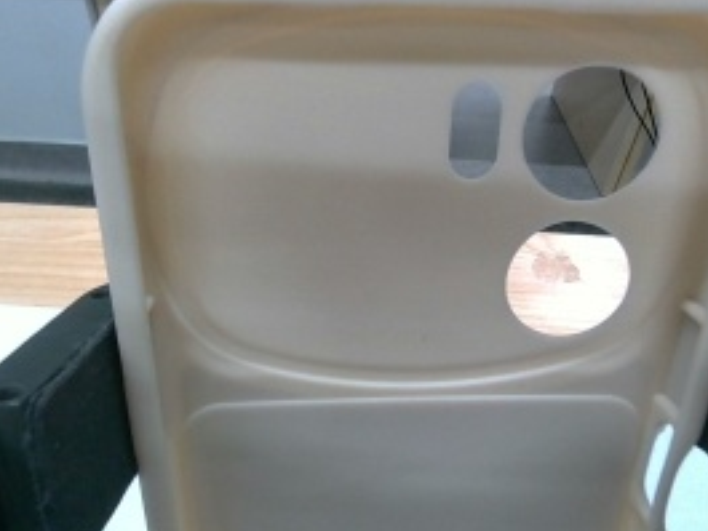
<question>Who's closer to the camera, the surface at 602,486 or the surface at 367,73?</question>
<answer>surface at 367,73</answer>
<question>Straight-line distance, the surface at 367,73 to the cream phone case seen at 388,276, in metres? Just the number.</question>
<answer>0.029</answer>
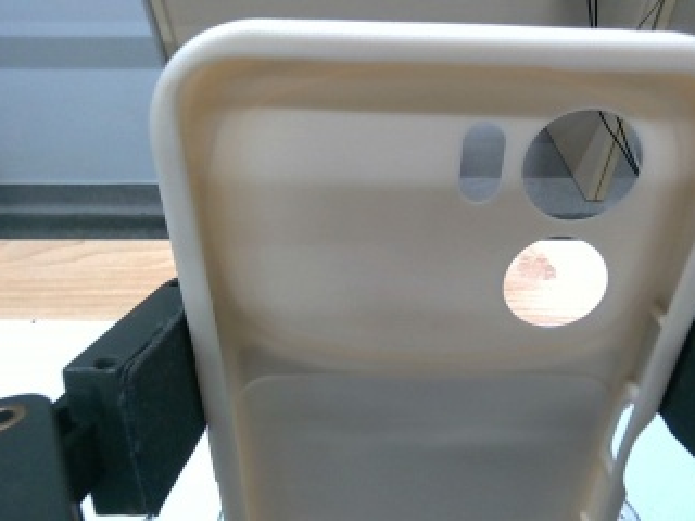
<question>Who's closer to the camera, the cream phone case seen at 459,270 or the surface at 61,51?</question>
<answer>cream phone case seen at 459,270</answer>
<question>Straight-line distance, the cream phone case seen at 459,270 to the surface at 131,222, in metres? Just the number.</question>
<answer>1.546</answer>
